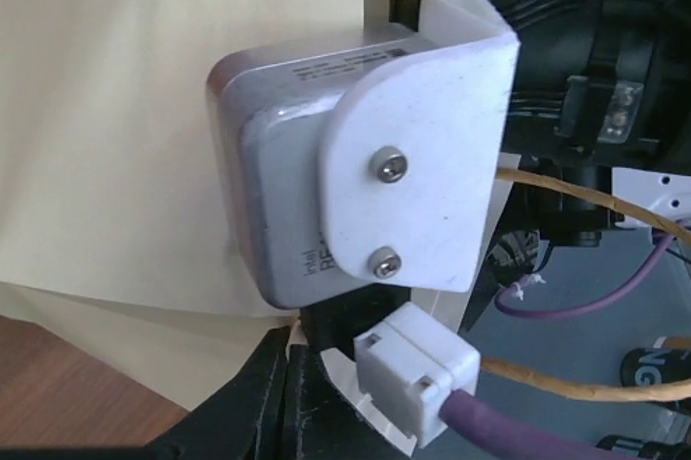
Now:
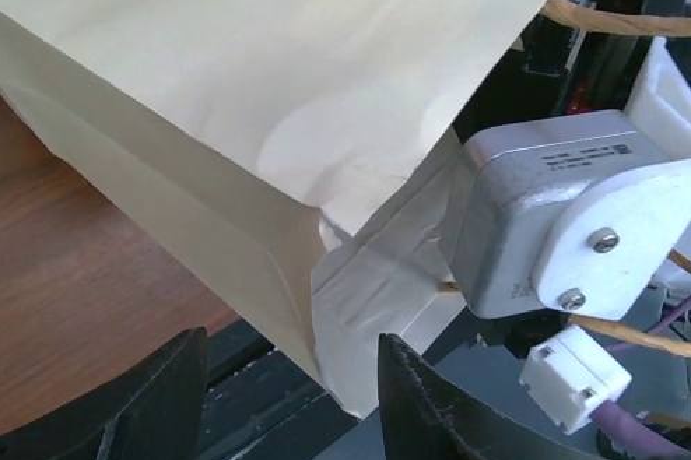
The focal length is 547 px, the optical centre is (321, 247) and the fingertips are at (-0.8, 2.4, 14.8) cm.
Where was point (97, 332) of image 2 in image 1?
[80, 434]
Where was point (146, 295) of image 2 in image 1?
[120, 383]
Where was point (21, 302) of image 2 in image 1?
out of view
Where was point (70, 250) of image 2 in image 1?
[28, 364]
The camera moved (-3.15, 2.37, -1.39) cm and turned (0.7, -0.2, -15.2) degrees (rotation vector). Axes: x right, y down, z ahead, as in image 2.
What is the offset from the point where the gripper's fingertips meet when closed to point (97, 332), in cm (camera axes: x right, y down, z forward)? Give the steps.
Match in image 1: (80, 434)
Lens distortion: small
Without the rotation = (80, 434) rotated by (-0.7, 0.2, 15.2) degrees = (40, 371)
Disparity in x = 40 - 97 = -57 px
Pixels from centre = 40 - 321 = -281 px
Depth = (focal length · move right - pixels from centre · move ahead) / disparity = (547 · (-3.15) - (-281) · (-1.39)) / (-57) = (-1723.05 - 390.59) / (-57) = -2113.64 / (-57) = 37.1 cm
Right of the camera ≈ -15.3 cm
Down from the camera ≈ 5.7 cm
Offset = (right, down, depth) - fingertips = (-15.3, 5.7, 37.1) - (-0.8, 2.4, 14.8) = (-14.5, 3.3, 22.3) cm
Between the fingers? no
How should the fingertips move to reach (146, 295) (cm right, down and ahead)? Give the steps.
Match in image 1: (120, 383)
Lens distortion: small
Without the rotation = (120, 383) rotated by (-0.7, 0.2, 15.2) degrees = (92, 332)
Disparity in x = 92 - 146 = -54 px
Pixels from centre = 92 - 321 = -229 px
Depth = (focal length · move right - pixels from centre · move ahead) / disparity = (547 · (-3.15) - (-229) · (-1.39)) / (-54) = (-1723.05 - 318.31) / (-54) = -2041.36 / (-54) = 37.8 cm
Right of the camera = (x - centre x) · depth / focal length = (146 - 321) · 37.8 / 547 = -12.1 cm
Down from the camera = (y - centre y) · depth / focal length = (295 - 247) · 37.8 / 547 = 3.3 cm
Offset = (right, down, depth) - fingertips = (-12.1, 3.3, 37.8) - (-0.8, 2.4, 14.8) = (-11.3, 0.9, 23.0) cm
Between the fingers? no
